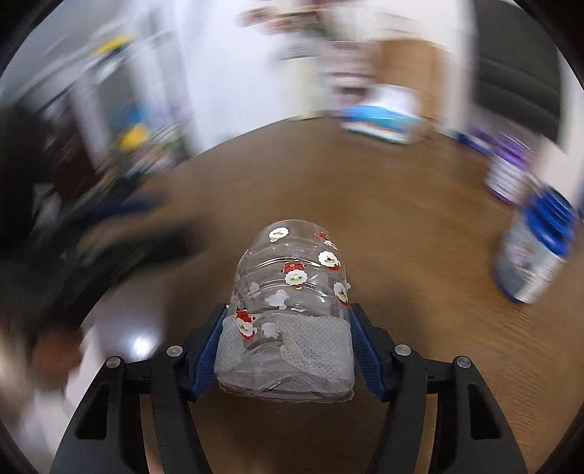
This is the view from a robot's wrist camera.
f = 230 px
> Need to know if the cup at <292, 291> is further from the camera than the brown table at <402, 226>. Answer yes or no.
no
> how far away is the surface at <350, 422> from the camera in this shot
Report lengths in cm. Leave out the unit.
9.4
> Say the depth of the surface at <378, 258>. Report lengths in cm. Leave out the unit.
17.6
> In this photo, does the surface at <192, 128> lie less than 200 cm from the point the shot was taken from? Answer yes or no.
yes
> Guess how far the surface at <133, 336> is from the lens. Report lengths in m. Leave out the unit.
0.142
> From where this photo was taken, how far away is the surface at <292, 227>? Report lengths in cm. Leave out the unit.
12.9
